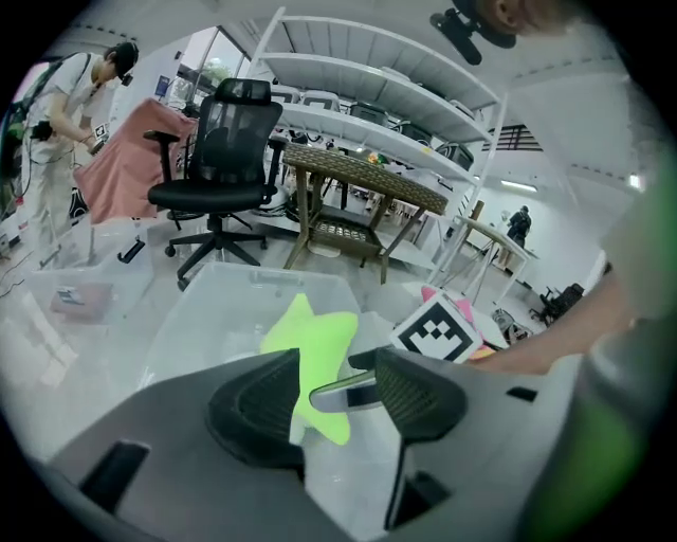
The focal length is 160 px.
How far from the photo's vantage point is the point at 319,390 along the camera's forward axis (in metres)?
0.149

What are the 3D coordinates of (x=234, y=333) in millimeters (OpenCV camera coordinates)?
(-381, 240, 511)

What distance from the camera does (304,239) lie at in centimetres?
68.6

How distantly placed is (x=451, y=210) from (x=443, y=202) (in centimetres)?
108.9

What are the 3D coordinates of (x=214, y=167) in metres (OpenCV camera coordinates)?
(-0.730, -0.608, 0.715)

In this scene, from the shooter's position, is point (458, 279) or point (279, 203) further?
point (458, 279)

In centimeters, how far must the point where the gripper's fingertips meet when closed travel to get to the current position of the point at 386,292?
59.0

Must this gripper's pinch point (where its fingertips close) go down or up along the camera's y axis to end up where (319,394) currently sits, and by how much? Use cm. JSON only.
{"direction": "down", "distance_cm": 7.9}

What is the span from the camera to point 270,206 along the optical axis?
3.834 ft

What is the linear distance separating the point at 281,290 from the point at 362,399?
16.59 inches

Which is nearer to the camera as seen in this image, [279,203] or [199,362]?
[199,362]

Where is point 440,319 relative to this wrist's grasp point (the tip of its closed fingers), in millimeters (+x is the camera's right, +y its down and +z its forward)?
(87, -8, 18)

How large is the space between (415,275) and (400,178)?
1281 mm

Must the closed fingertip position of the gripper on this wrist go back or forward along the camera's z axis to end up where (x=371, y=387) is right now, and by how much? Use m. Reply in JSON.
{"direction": "forward", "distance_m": 0.028}

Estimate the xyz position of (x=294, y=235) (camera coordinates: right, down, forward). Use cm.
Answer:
(-40.6, -32.8, 148.9)

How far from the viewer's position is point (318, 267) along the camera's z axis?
115.6 cm

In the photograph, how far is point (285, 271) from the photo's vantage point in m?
0.477

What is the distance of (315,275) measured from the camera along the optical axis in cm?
50.5

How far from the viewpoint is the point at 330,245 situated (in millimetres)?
738

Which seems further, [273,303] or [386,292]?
[386,292]

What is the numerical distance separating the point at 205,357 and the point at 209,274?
233 mm

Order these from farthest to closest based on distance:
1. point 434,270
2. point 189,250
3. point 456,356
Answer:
point 434,270 → point 189,250 → point 456,356

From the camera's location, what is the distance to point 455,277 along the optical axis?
6.320 feet

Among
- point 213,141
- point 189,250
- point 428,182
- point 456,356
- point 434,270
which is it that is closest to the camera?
point 456,356

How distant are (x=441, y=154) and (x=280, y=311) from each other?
5.419 ft

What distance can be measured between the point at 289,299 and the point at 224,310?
227 mm

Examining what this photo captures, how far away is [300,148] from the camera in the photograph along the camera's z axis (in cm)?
43.2
